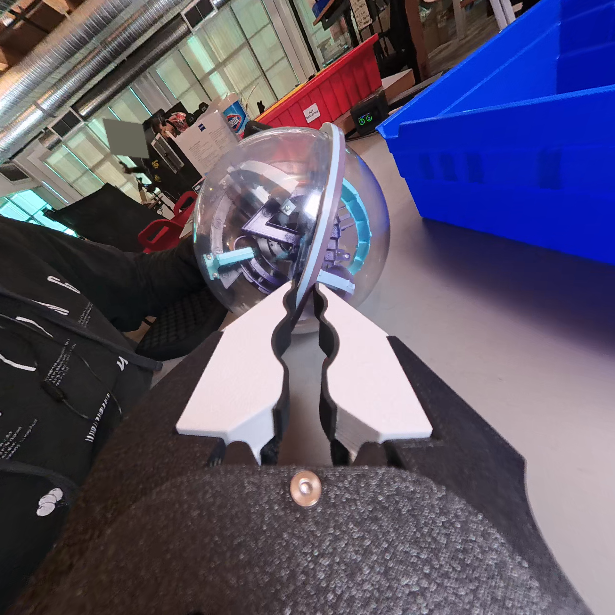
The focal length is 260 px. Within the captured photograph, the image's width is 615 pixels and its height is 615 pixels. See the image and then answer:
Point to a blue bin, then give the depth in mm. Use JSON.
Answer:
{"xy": [515, 166], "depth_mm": 156}

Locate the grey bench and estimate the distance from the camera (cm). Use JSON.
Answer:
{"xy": [466, 332], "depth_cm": 17.3}

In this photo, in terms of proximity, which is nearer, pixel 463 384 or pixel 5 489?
pixel 463 384

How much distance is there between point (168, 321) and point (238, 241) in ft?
1.059

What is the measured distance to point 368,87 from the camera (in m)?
0.700

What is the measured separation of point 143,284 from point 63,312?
14.6 centimetres

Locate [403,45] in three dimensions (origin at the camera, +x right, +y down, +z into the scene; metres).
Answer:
(1.001, -2.746, 2.702)

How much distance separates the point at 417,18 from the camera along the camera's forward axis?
9.525 ft

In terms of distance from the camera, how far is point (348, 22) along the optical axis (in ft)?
9.776

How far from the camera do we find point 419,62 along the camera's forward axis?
9.885 ft

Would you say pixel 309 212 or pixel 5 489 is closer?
pixel 309 212

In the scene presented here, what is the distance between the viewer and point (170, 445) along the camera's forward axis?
2.37 inches

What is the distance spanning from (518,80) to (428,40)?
598.8cm

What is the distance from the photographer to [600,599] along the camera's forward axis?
8.7 centimetres

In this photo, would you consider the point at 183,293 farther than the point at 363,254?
Yes

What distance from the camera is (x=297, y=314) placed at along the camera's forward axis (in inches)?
5.37

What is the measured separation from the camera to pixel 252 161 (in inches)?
5.99

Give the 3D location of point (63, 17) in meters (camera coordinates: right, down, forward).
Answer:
(-3.619, -4.299, 3.828)

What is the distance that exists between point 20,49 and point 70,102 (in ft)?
3.075
